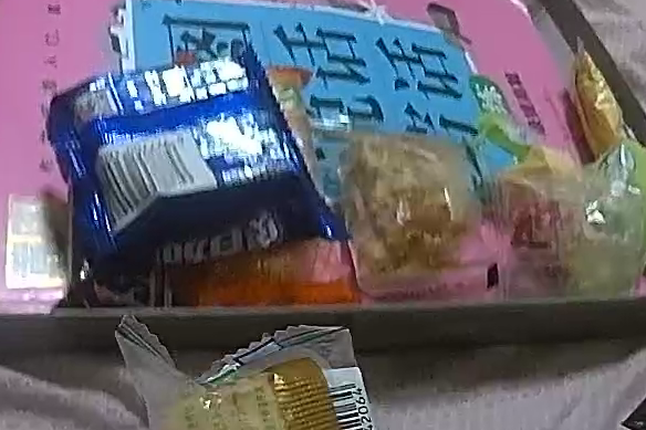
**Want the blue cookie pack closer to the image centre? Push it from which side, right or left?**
left

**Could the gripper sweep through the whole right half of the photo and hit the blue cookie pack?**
no

